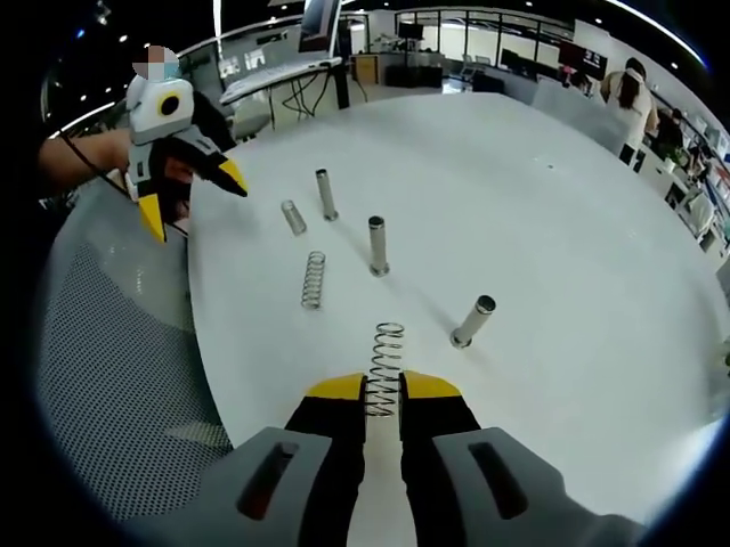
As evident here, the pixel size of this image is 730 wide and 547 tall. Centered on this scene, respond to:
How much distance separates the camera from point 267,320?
19.0 cm

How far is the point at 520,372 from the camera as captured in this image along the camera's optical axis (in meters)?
0.152

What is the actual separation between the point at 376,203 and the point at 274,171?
0.201 metres

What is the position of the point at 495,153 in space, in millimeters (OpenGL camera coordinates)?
(222, 214, -370)

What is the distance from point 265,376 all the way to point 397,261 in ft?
0.503

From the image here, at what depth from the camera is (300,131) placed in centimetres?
46.6

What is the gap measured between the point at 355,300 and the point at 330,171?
8.69 inches

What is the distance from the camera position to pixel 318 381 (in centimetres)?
15.9

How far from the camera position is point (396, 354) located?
17.0 centimetres

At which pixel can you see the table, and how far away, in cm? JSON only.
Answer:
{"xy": [549, 217], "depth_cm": 26.0}

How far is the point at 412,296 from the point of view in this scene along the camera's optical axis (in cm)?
20.0

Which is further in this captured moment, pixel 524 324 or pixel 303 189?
pixel 303 189

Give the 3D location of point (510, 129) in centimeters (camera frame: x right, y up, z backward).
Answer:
(35.0, 36.2, -47.7)

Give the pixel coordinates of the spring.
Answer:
(383, 364)

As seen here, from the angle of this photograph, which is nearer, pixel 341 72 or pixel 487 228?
pixel 487 228

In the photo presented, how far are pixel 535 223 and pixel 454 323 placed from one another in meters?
0.183

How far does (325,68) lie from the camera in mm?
370

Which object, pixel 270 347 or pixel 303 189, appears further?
pixel 303 189

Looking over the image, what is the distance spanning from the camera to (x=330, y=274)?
0.716 ft
